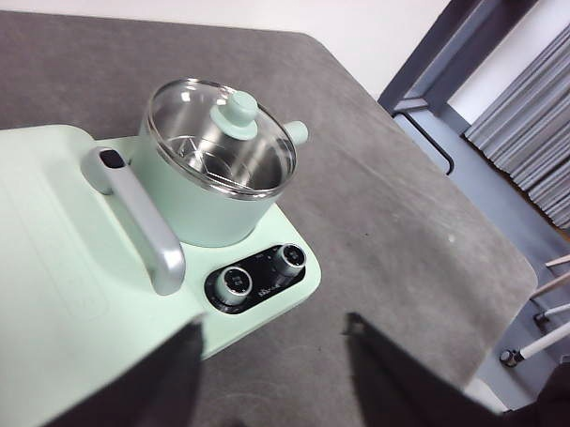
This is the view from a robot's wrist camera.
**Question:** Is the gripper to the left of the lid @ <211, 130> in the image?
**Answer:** no

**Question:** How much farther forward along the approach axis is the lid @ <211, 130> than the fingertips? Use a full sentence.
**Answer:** The lid @ <211, 130> lies ahead of the gripper tips, along the gripper axis, by 31 cm.

